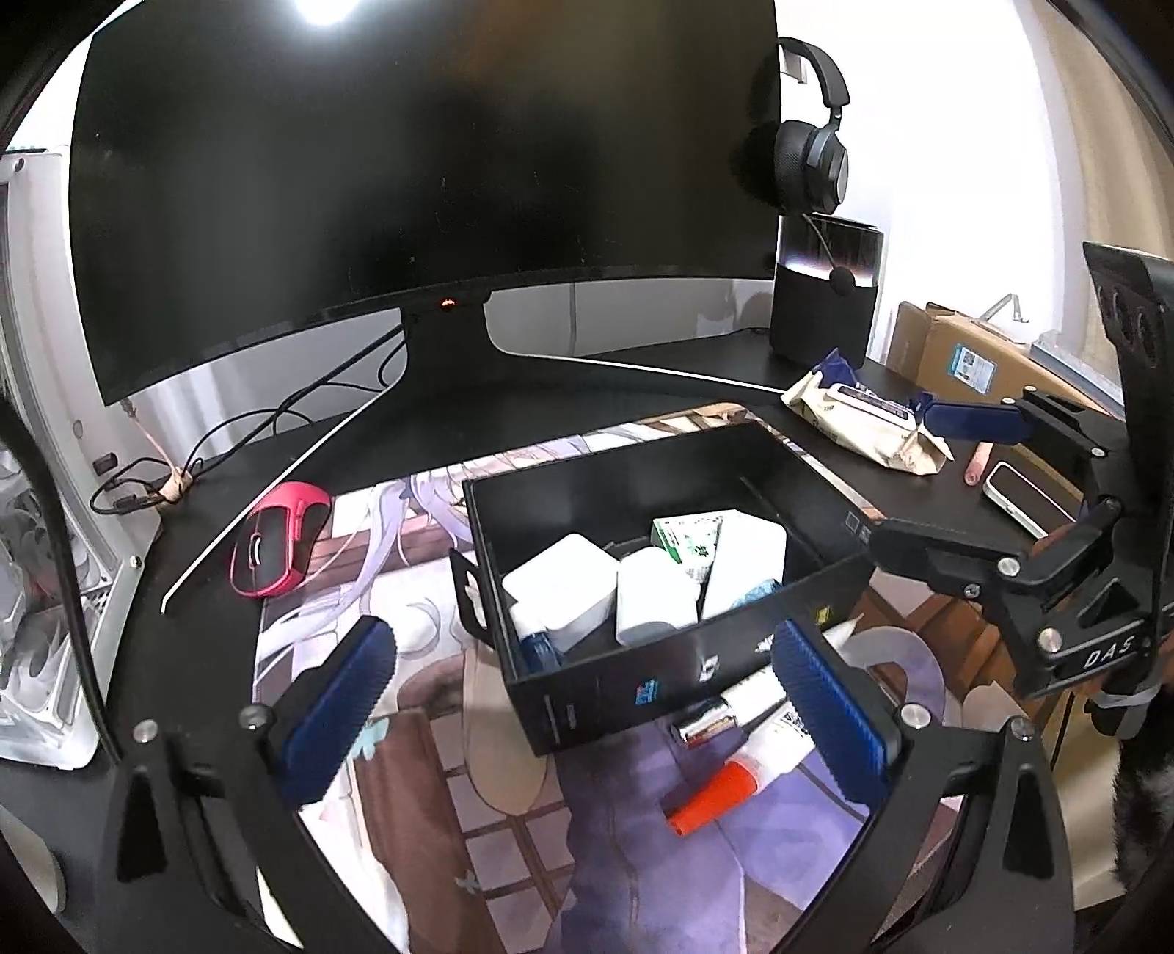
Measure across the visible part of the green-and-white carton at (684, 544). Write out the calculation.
True span ≈ 3.8 cm
Endpoints: (651, 537), (715, 551)
Apparent span = √((715 − 651)² + (551 − 537)²) = 66 px
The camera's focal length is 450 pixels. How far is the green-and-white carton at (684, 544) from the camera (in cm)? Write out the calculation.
Distance = focal length × true span ÷ apparent span = 450 × 3.8 ÷ 66 = 25.9 cm
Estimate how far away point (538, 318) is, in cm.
50.6
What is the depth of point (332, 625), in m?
0.23
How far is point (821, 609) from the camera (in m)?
0.18
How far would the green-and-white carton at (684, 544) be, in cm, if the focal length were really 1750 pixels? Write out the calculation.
Distance = focal length × true span ÷ apparent span = 1750 × 3.8 ÷ 66 = 100.8 cm
